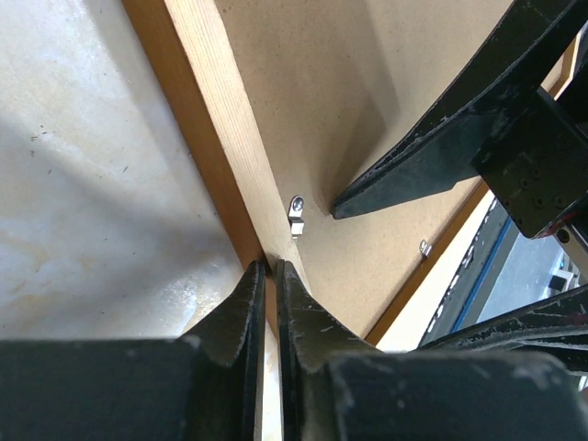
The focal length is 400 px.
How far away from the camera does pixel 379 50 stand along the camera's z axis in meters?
0.178

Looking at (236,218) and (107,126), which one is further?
(236,218)

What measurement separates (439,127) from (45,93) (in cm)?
13.1

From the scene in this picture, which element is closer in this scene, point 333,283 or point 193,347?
point 193,347

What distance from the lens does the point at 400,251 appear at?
0.252m

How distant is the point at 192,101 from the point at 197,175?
31 millimetres

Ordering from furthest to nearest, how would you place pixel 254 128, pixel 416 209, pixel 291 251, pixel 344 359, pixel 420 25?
pixel 416 209 > pixel 420 25 > pixel 291 251 > pixel 254 128 > pixel 344 359

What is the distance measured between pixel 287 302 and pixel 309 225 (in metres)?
0.075

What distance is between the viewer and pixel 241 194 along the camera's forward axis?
12.5 centimetres

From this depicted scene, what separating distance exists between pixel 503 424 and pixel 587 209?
0.569ft

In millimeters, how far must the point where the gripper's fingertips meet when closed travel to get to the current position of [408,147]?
73

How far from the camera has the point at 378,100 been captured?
0.614ft

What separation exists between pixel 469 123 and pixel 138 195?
0.125m

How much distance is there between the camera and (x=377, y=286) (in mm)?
240

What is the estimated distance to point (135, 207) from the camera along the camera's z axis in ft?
0.393

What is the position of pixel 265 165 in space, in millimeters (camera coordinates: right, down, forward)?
(-10, -18, 129)

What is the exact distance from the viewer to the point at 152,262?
13.0 centimetres

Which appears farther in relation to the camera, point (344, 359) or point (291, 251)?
point (291, 251)

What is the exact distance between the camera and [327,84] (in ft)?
0.517

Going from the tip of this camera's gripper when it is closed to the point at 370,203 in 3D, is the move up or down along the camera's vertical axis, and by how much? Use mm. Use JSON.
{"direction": "up", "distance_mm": 27}

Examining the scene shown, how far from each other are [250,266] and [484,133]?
0.365ft

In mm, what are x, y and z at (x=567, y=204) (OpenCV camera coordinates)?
(106, -6, 160)

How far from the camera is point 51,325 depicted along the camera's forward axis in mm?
110

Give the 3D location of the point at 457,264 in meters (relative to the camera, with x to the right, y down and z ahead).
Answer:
(0.153, 0.041, 0.380)

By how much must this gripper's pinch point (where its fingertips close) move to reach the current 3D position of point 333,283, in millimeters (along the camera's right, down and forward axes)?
(28, 12, 53)

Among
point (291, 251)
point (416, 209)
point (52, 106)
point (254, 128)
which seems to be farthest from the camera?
point (416, 209)

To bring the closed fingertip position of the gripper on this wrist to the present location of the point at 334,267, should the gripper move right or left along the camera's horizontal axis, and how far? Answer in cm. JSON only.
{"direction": "right", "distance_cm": 2.9}
